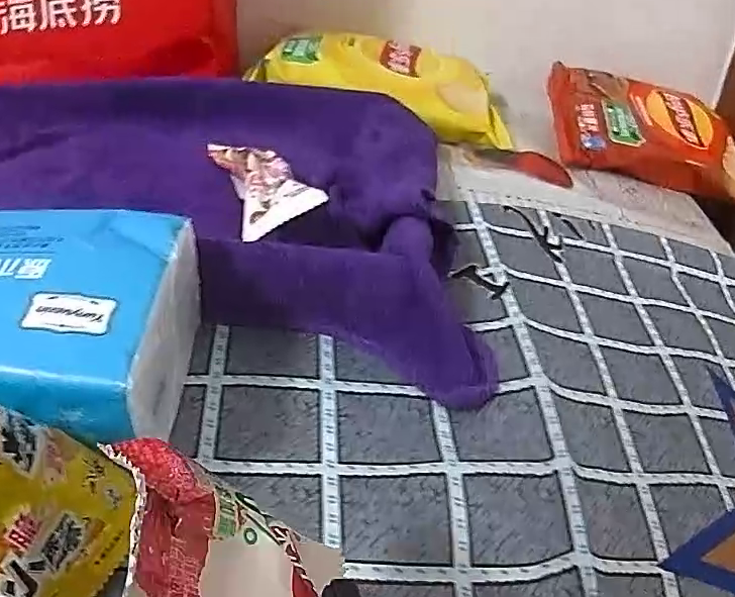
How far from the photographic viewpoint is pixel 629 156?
46.0cm

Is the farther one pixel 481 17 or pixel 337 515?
pixel 481 17

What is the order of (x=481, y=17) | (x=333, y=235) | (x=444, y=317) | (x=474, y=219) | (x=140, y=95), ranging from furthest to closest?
(x=481, y=17) → (x=140, y=95) → (x=474, y=219) → (x=333, y=235) → (x=444, y=317)

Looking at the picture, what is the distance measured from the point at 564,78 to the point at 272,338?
15.36 inches

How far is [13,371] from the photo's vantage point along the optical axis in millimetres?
150

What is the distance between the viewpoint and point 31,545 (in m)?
0.131

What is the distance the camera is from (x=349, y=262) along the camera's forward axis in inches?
9.34

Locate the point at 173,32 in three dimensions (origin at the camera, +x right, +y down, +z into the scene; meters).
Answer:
(-0.122, -0.188, 0.386)

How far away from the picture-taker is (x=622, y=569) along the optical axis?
186mm

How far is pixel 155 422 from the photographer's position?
0.180 m

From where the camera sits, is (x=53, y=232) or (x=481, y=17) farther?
(x=481, y=17)

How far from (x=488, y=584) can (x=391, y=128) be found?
27.1 centimetres

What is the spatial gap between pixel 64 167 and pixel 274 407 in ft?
0.755

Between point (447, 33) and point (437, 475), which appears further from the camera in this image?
point (447, 33)

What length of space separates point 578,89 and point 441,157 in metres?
0.164

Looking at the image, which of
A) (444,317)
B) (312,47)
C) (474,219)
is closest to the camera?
(444,317)

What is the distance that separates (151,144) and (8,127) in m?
0.112

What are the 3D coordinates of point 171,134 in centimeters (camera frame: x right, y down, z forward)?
(-12.2, -11.1, 38.5)

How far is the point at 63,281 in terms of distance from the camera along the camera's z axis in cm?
17.4

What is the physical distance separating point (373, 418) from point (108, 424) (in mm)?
100

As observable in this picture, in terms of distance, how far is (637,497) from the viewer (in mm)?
213

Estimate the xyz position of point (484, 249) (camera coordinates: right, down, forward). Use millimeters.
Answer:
(61, -27, 321)

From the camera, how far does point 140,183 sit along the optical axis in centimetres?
33.5
